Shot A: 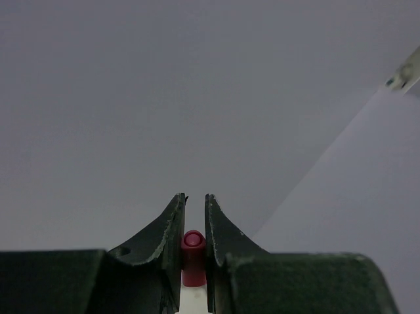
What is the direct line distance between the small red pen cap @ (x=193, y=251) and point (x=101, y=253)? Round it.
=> The segment joining the small red pen cap @ (x=193, y=251) and point (x=101, y=253) has a length of 0.08 meters.
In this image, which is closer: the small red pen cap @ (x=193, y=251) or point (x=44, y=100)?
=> Checking the small red pen cap @ (x=193, y=251) against point (x=44, y=100), the one with less depth is the small red pen cap @ (x=193, y=251).
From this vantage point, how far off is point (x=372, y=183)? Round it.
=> The photo places point (x=372, y=183) at a depth of 0.70 meters.
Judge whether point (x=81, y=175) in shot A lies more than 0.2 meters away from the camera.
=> Yes
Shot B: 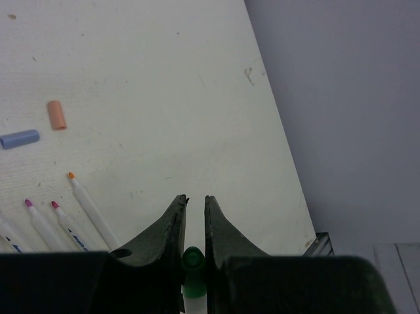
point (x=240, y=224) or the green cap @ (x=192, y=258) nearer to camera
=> In the depth comparison of point (x=240, y=224) and the green cap @ (x=192, y=258), the closer one is the green cap @ (x=192, y=258).
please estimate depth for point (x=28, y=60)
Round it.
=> Point (x=28, y=60) sits 0.27 meters from the camera.
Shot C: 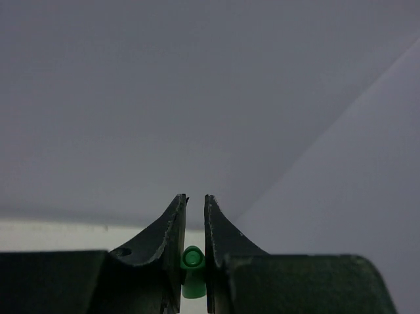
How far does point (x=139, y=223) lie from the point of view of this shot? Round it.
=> Point (x=139, y=223) appears at a camera distance of 0.76 meters.
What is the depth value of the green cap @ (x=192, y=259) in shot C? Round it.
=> The scene depth at the green cap @ (x=192, y=259) in shot C is 0.11 meters.
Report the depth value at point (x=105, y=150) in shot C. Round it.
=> Seen from the camera, point (x=105, y=150) in shot C lies at a depth of 0.55 meters.
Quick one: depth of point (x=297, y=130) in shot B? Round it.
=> Point (x=297, y=130) in shot B appears at a camera distance of 0.69 meters.
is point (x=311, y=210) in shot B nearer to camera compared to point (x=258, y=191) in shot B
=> No
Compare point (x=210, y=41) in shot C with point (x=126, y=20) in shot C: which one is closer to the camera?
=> Measured from the camera, the closer of point (x=210, y=41) in shot C and point (x=126, y=20) in shot C is point (x=126, y=20) in shot C.
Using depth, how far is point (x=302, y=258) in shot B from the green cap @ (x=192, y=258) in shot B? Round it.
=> The segment joining point (x=302, y=258) in shot B and the green cap @ (x=192, y=258) in shot B has a length of 0.09 meters.
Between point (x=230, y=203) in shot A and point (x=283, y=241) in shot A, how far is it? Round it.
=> The distance from point (x=283, y=241) in shot A to point (x=230, y=203) in shot A is 0.24 meters.
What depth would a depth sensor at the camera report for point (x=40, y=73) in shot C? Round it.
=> Point (x=40, y=73) in shot C has a depth from the camera of 0.39 meters.
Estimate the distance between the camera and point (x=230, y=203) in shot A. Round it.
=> Point (x=230, y=203) in shot A sits 0.76 meters from the camera.
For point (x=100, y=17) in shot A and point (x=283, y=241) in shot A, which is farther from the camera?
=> Depth comparison of point (x=100, y=17) in shot A and point (x=283, y=241) in shot A: the farther is point (x=283, y=241) in shot A.
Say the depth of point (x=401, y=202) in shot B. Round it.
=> The photo places point (x=401, y=202) in shot B at a depth of 0.57 meters.
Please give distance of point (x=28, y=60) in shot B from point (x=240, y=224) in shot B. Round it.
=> Point (x=240, y=224) in shot B lies at a distance from point (x=28, y=60) in shot B of about 0.38 meters.
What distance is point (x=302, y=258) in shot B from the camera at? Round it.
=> The camera sees point (x=302, y=258) in shot B at a depth of 0.03 meters.
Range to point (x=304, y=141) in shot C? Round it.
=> The camera sees point (x=304, y=141) in shot C at a depth of 0.82 meters.
